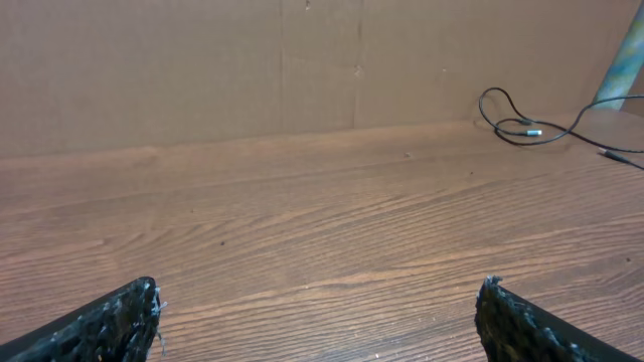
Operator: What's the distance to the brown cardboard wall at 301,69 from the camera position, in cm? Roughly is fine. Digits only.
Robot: 59
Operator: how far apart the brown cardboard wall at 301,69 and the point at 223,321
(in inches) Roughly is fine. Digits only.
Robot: 18
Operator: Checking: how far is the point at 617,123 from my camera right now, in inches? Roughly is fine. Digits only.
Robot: 30
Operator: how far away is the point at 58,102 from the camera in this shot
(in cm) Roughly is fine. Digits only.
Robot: 50
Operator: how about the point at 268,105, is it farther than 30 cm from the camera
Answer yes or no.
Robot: yes
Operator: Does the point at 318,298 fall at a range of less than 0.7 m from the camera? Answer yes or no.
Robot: yes
